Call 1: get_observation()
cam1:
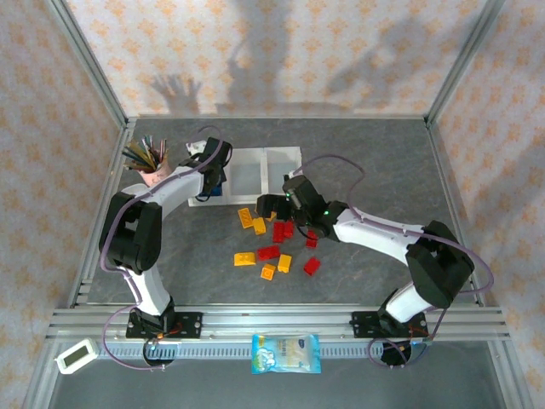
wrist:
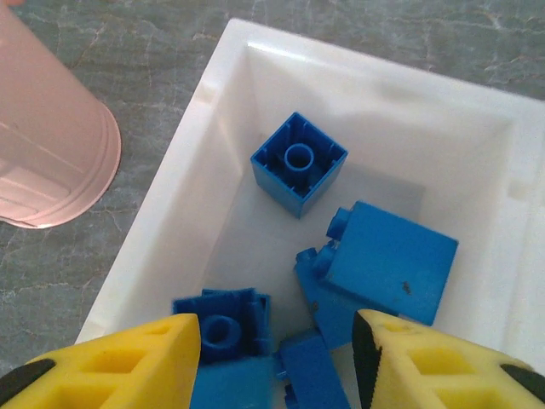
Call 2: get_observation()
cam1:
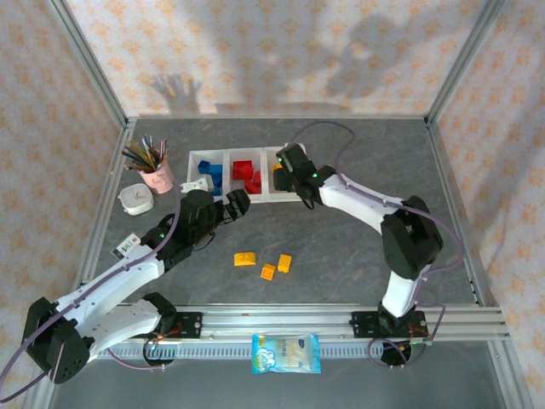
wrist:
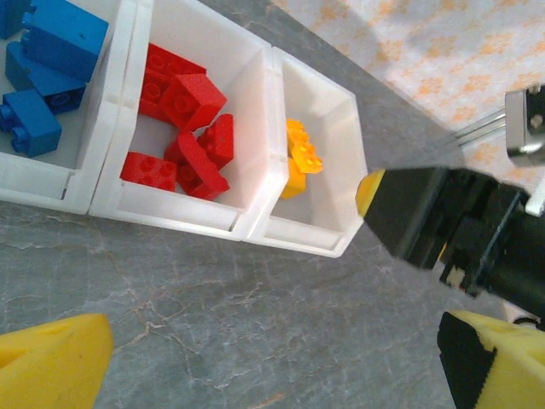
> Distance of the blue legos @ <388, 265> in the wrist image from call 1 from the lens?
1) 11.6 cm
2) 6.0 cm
1
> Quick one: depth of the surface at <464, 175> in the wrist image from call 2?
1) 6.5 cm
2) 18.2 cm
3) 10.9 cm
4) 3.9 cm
2
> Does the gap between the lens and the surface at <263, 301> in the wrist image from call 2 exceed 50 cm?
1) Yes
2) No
2
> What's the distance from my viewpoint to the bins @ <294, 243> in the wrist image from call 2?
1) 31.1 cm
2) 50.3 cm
1
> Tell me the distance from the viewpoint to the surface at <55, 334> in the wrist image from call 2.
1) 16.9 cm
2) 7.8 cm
2
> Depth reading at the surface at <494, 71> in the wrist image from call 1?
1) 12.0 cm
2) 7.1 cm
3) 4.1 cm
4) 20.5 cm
4
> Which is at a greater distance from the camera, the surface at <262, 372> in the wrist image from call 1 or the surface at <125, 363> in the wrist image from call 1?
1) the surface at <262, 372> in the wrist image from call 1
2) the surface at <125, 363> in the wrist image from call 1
1
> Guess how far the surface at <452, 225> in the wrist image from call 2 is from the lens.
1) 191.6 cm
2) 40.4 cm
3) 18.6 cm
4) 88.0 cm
3
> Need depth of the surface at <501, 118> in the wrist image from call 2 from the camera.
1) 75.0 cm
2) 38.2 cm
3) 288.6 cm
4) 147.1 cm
1
